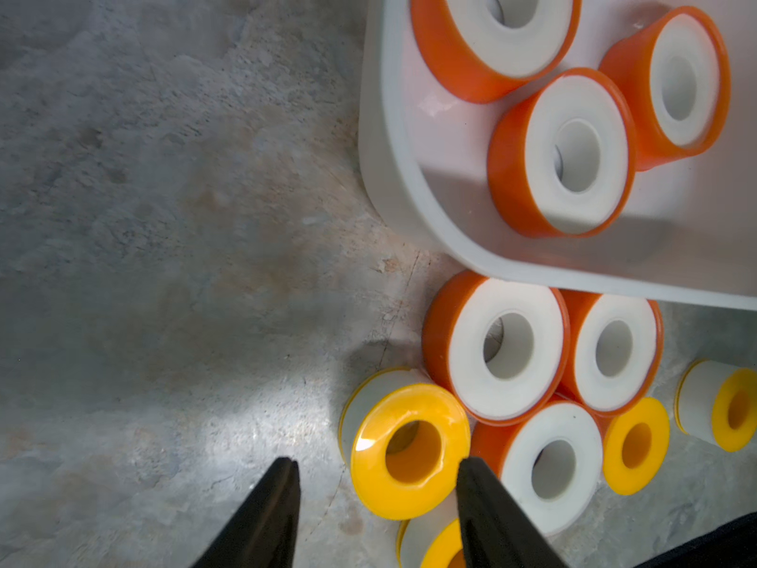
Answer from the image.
The range from the camera to the orange roll @ [562, 152] is one hundred sixty-five millimetres.
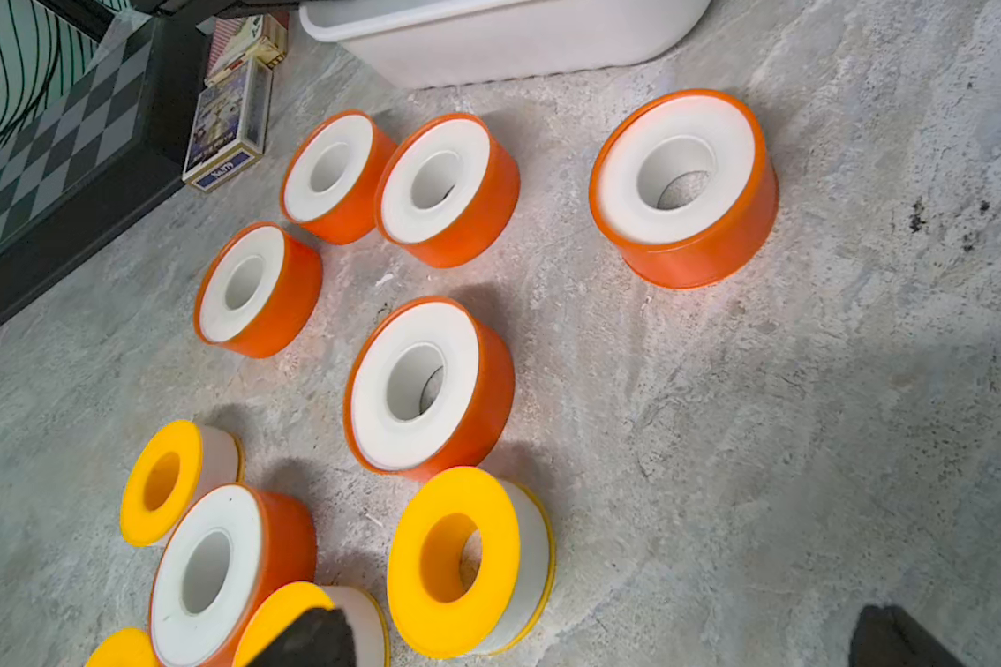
The range from the camera to the yellow roll @ [449, 621] is one hundred ninety-four millimetres.
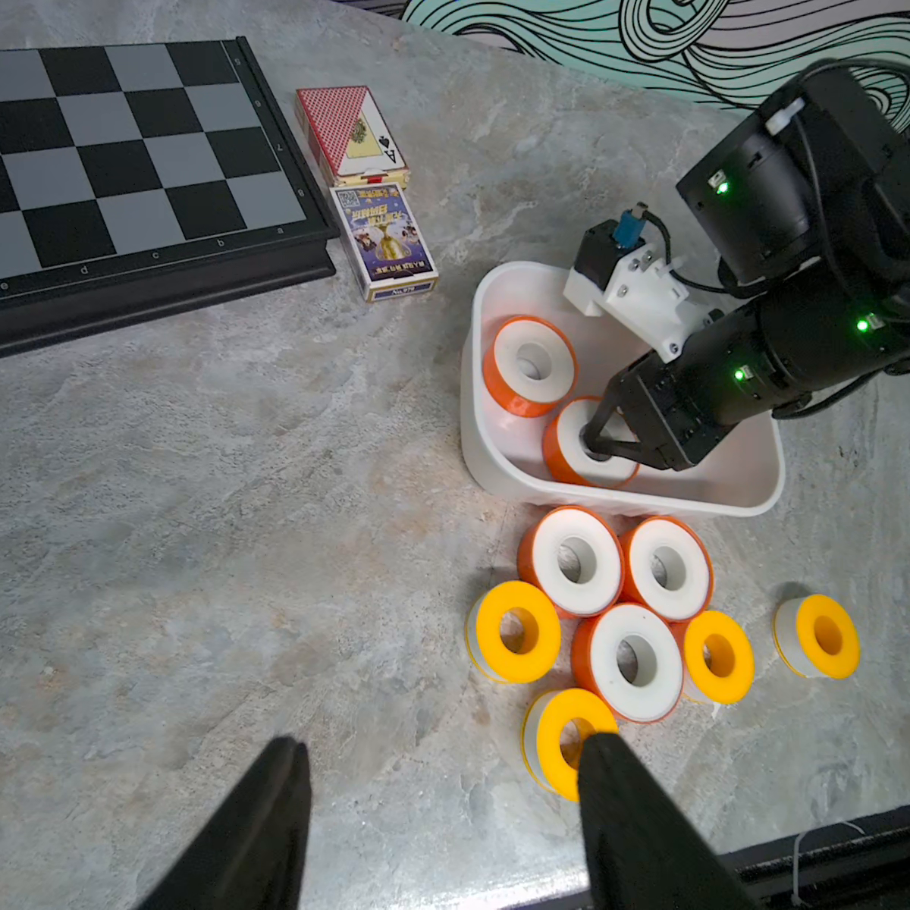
The range from the camera to the orange-sided roll @ [528, 368] is three hundred ninety-eight millimetres.
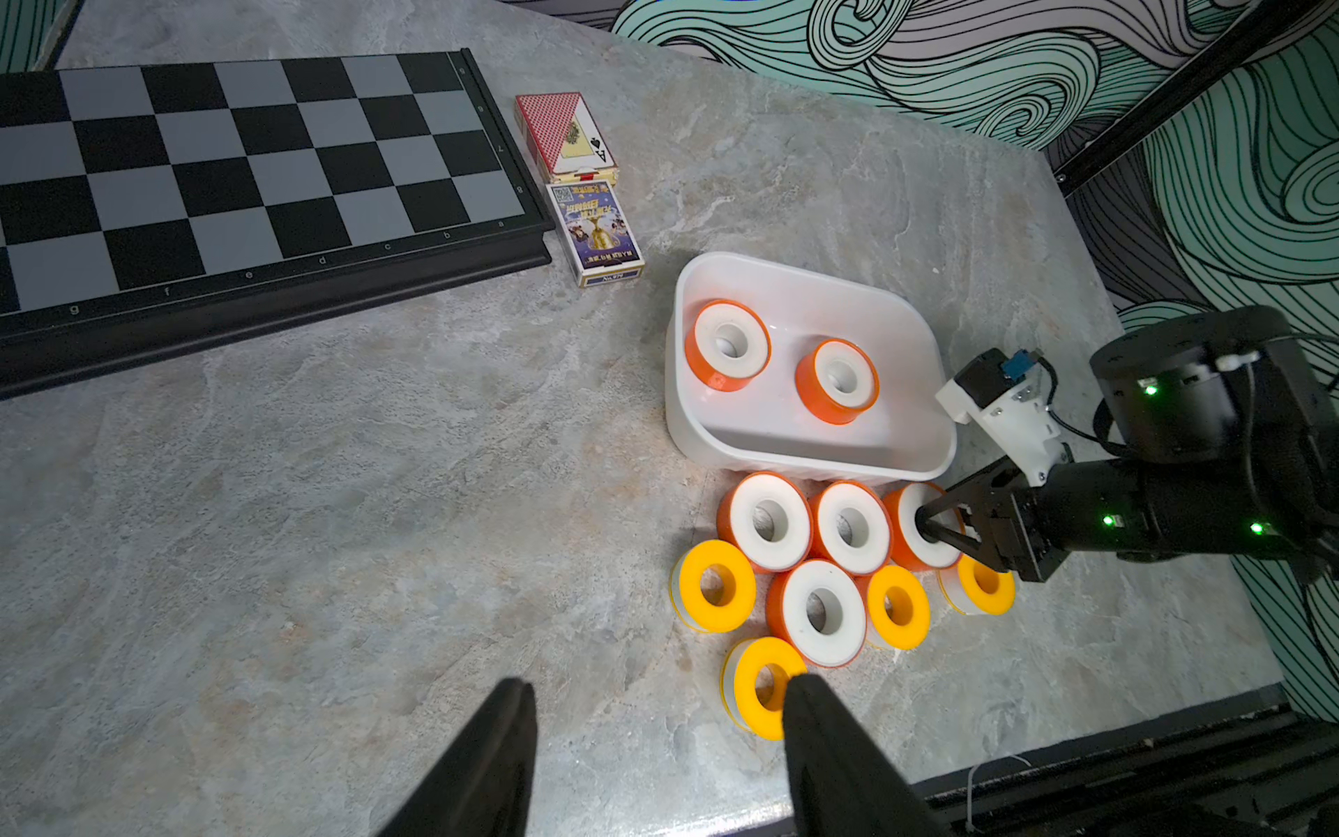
The range from the camera to the orange-sided roll @ [834, 373] is four hundred thirty-five millimetres.
